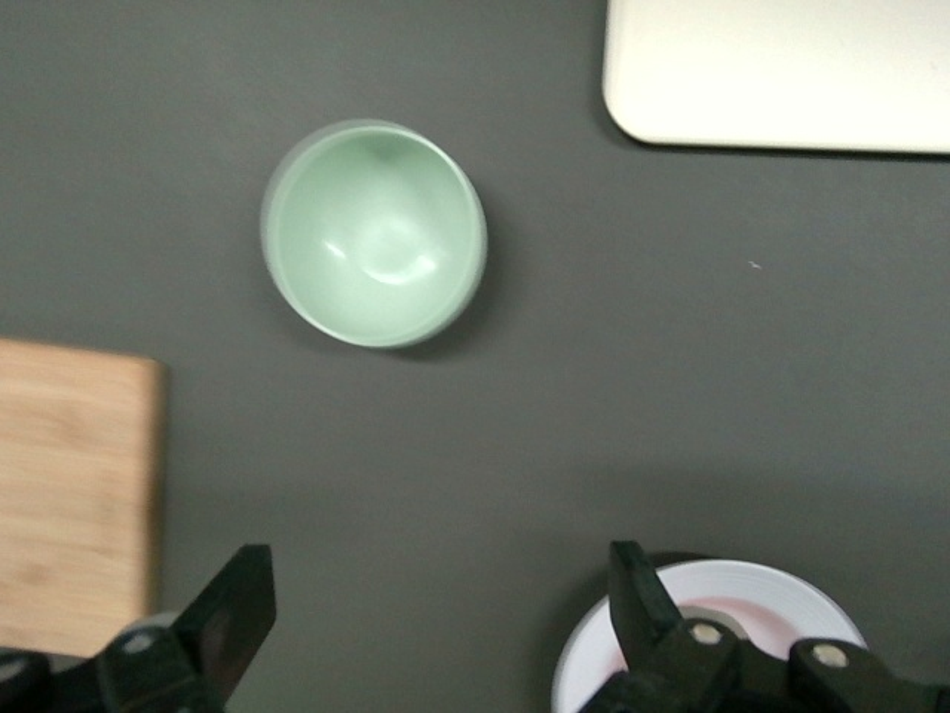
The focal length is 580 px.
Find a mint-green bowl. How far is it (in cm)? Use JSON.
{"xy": [371, 219], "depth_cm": 40.2}
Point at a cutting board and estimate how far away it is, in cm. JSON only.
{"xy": [80, 412], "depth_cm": 42.2}
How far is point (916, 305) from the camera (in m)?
0.399
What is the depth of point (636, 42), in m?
0.383
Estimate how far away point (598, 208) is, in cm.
40.1
